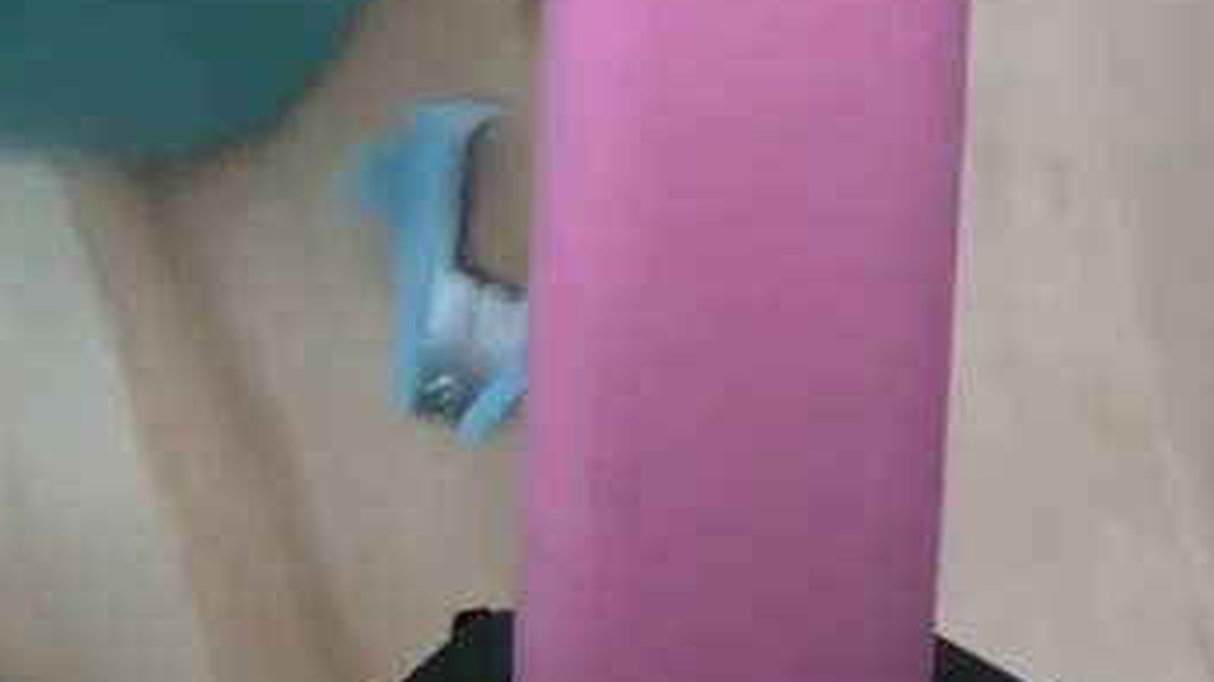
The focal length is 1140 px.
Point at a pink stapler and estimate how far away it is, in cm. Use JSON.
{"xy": [743, 435], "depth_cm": 7.6}
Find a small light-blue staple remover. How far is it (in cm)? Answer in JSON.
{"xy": [453, 316], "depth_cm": 20.0}
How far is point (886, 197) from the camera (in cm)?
7.5
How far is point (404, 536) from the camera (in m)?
0.214
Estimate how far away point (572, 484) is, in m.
0.076
